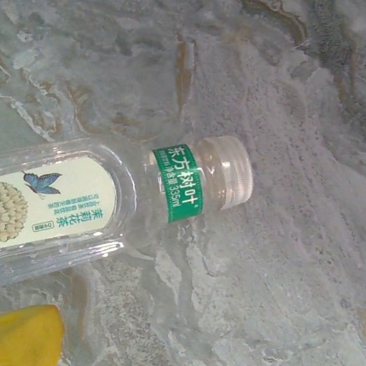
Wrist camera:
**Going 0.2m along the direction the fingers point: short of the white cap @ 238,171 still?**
Nope.

